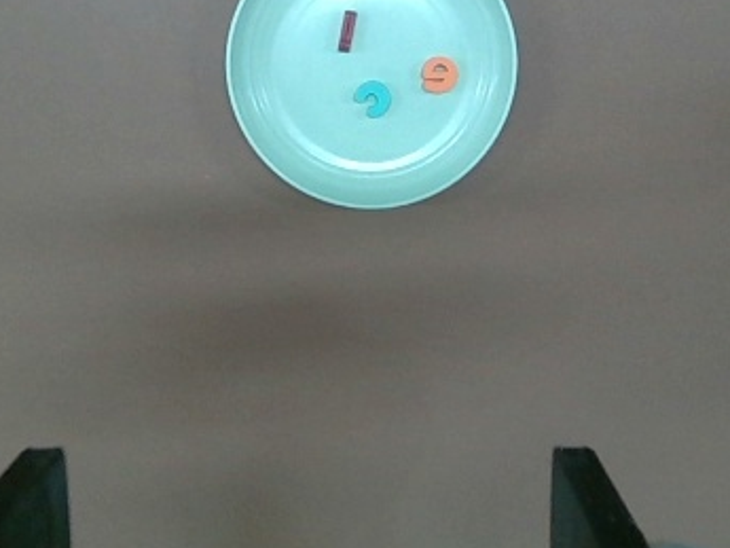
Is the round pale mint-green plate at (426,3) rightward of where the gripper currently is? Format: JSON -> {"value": true}
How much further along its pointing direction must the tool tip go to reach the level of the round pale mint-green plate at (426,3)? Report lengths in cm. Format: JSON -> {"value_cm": 41.9}
